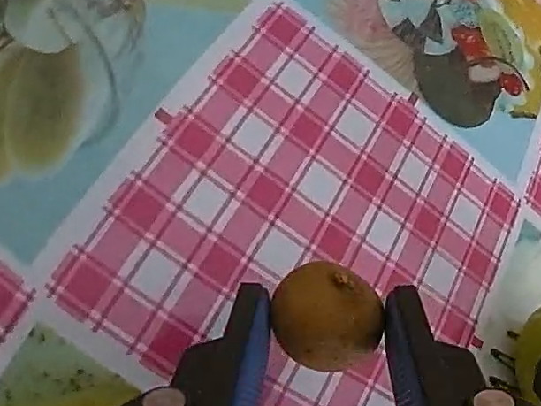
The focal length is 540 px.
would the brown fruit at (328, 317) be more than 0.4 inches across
Yep.
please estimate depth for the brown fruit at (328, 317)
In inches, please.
About 4.5 inches.
